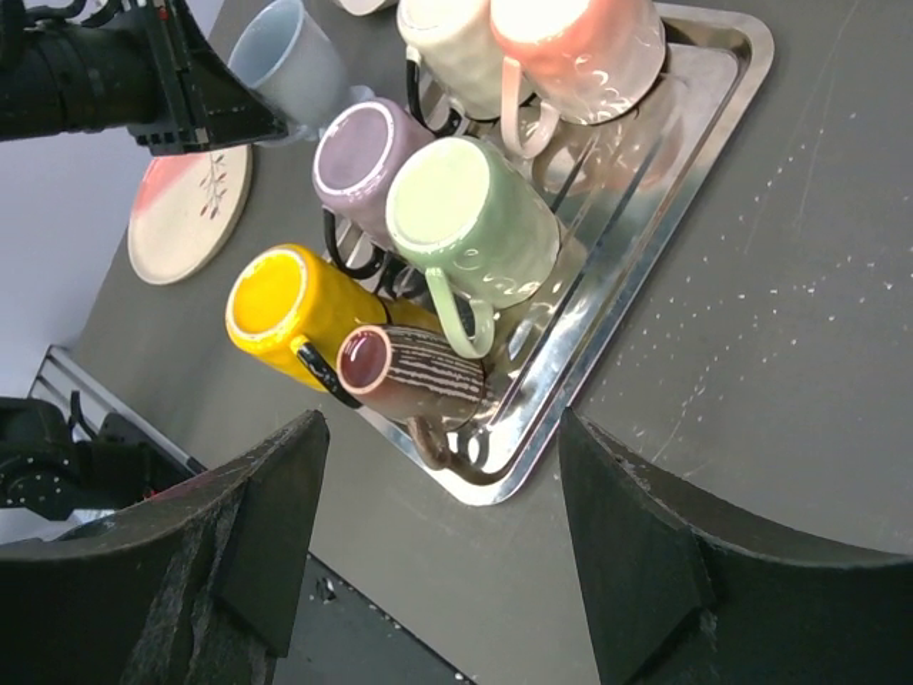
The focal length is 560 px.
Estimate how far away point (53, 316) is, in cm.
71.2
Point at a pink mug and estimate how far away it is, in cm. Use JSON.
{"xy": [591, 56], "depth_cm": 32.0}
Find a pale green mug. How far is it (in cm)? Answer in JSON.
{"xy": [467, 220], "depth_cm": 30.9}
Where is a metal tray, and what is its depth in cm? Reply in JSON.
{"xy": [622, 179], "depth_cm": 36.4}
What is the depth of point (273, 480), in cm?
10.3
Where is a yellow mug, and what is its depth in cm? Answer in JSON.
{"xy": [293, 300], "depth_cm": 36.9}
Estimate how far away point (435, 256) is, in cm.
31.7
